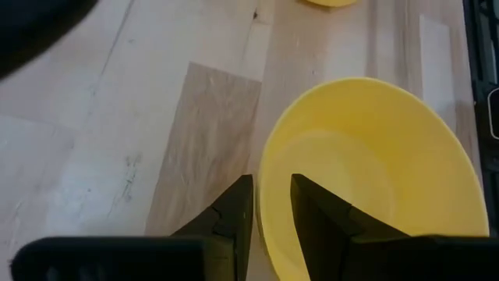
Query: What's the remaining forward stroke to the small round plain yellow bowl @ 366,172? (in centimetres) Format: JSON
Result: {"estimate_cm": 4.5}
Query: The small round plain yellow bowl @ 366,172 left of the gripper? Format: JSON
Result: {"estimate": false}
